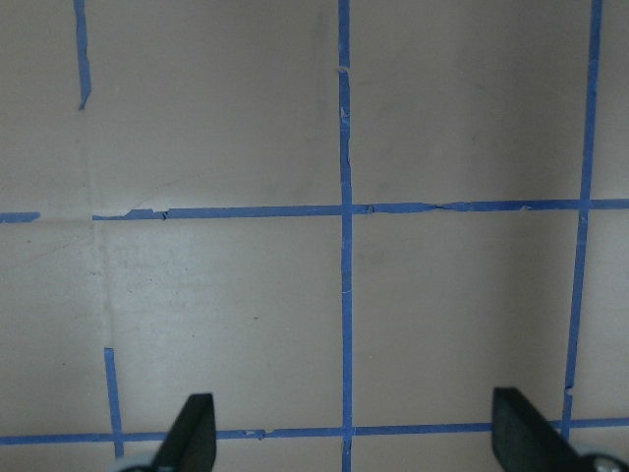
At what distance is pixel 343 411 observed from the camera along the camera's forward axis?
1.591ft

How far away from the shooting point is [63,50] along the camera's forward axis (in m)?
0.415

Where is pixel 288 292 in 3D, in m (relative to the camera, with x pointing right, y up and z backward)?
(-0.028, -0.056, -0.460)

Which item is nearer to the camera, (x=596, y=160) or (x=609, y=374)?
(x=596, y=160)

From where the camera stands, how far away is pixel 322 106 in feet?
1.407

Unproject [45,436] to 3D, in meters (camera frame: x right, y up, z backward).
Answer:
(-0.286, -0.211, -0.480)

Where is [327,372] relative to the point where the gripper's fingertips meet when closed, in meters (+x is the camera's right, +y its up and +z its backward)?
(0.000, -0.083, -0.316)

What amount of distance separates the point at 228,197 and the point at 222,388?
0.201 m

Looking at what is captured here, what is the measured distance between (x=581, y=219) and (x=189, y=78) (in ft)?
1.326

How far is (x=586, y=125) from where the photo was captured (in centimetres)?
43.7

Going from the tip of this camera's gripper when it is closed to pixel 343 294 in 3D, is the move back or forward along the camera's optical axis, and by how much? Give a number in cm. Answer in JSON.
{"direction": "forward", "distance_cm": 30.1}

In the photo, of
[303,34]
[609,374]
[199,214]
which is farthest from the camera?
[609,374]

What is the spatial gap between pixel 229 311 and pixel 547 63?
0.388 metres

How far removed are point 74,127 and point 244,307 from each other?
0.235 meters

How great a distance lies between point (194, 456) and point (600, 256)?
46.8 cm

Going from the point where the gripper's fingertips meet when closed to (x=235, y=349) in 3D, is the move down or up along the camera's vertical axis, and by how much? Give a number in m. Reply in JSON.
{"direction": "down", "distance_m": 0.058}

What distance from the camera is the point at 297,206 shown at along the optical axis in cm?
44.5

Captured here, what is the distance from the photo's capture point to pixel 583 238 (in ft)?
1.500

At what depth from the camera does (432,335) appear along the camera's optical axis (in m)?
0.472

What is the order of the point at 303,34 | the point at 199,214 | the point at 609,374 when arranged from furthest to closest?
the point at 609,374, the point at 199,214, the point at 303,34

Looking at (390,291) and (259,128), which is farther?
(390,291)

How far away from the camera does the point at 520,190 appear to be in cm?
44.7

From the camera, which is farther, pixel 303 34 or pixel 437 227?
pixel 437 227

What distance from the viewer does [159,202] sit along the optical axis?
0.441 m

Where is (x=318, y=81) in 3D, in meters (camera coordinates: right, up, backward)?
(0.003, 0.145, -0.425)

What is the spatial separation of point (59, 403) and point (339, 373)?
0.294 meters

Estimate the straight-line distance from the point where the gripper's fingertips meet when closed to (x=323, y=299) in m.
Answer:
0.302
